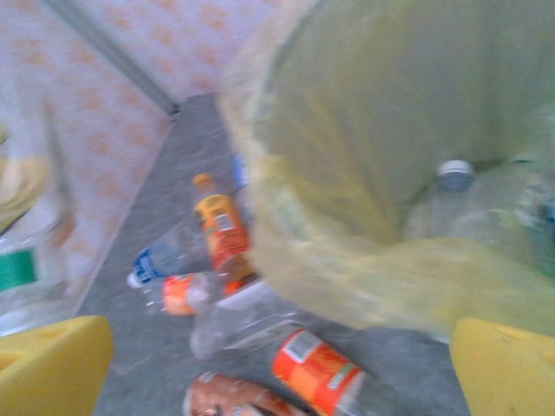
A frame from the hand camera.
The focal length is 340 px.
Query: Tell me if the bottle at pixel (x=224, y=230) would slide into a 40 mm opening without touching the sides.
Result: No
